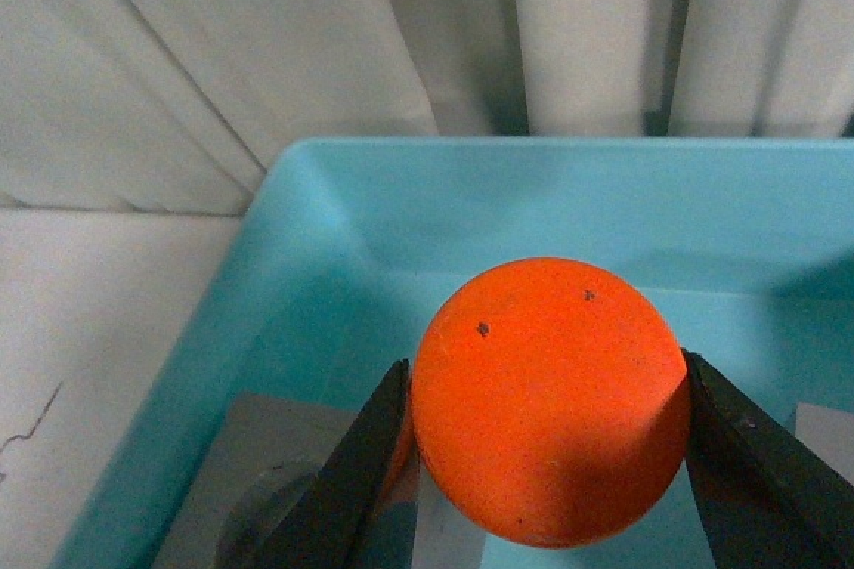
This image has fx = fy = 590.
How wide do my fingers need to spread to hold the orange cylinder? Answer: 4.3 centimeters
